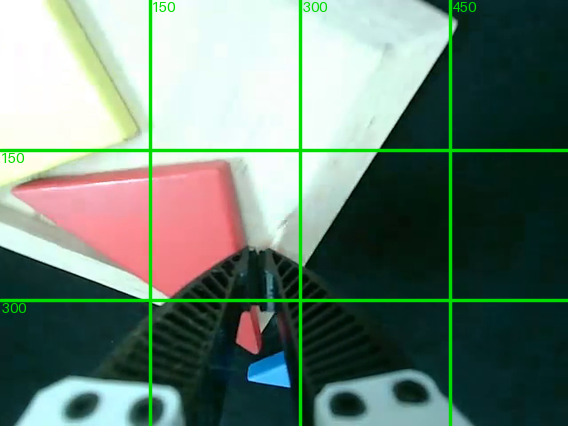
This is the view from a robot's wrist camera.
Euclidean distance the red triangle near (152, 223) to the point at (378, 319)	94 mm
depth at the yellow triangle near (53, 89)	114 mm
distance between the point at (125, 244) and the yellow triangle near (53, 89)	55 mm
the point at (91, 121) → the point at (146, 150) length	18 mm
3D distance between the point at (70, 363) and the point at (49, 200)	92 mm
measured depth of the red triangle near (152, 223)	136 mm
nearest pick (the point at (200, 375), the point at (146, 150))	The point at (200, 375)
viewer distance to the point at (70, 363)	185 mm
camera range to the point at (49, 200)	133 mm
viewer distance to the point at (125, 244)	141 mm
